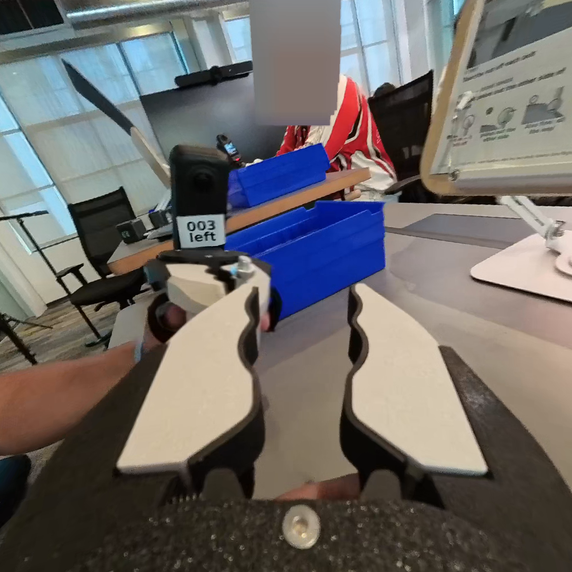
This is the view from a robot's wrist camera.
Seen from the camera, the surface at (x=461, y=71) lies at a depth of 0.356 m.
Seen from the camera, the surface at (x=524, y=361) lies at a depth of 0.243 m.
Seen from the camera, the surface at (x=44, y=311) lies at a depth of 4.490 m.
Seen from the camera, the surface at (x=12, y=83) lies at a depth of 4.133 m.
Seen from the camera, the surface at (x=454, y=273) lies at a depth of 0.413 m.
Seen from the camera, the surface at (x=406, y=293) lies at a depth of 0.406 m.
